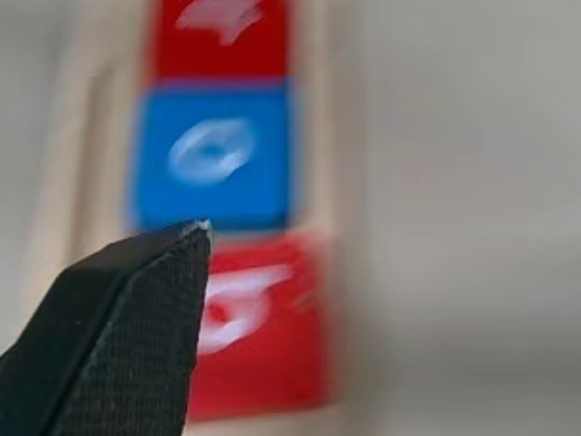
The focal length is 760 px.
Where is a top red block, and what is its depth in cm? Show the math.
Position in the image: (218, 23)
Edges: (153, 26), (287, 26)
Apparent size = 287 - 153 = 134 px
Physical size ~ 2.9 cm
Distance from the camera = focal length * physical size / apparent size = 760 * 2.9 / 134 = 16.4 cm
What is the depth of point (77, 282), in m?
0.074
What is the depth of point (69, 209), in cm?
15.2
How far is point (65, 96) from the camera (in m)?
0.163
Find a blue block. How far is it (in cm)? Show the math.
Position in the image: (213, 159)
Edges: (137, 162), (290, 157)
Apparent size = sqrt((290 - 137)**2 + (162 - 157)**2) = 153 px
Physical size ~ 3.0 cm
Distance from the camera = focal length * physical size / apparent size = 760 * 3.0 / 153 = 14.9 cm
